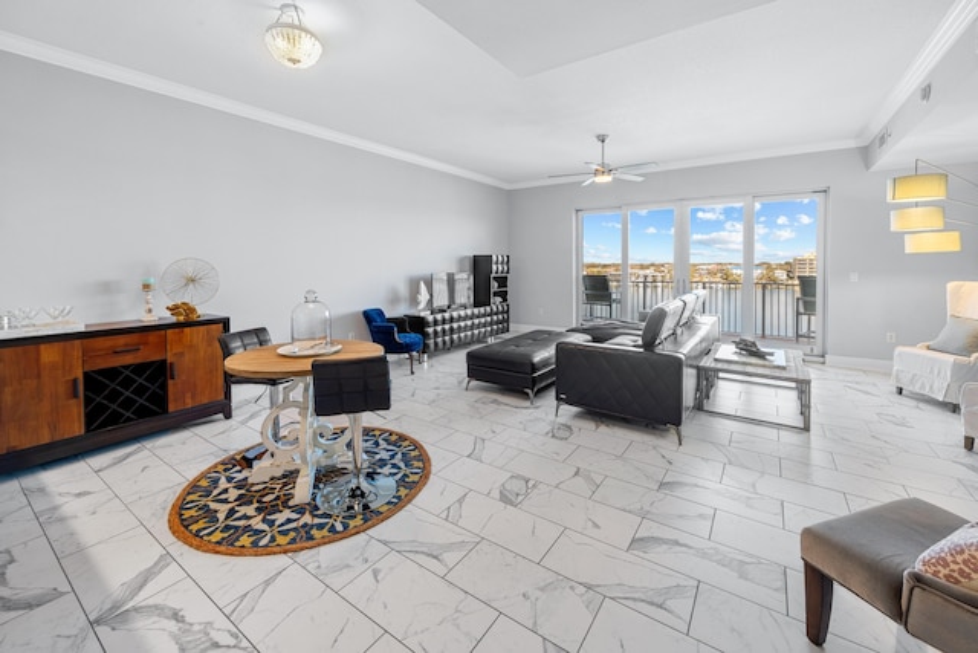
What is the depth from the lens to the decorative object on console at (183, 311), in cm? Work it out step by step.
Edge pixels: (168, 313), (198, 309)
Physical size parallel to the image plane: about 24.2 cm
Size in the image = sqrt((198 - 168)^2 + (313 - 309)^2) = 30 px
Focal length: about 430 px
Distance from the camera = focal length * physical size / size in the image = 430 * 24.2 / 30 = 346.9 cm
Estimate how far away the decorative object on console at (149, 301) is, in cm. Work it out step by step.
Edge pixels: (147, 278), (149, 320)
Physical size parallel to the image plane: about 34.6 cm
Size in the image = sqrt((149 - 147)^2 + (320 - 278)^2) = 42 px
Distance from the camera = focal length * physical size / size in the image = 430 * 34.6 / 42 = 354.2 cm
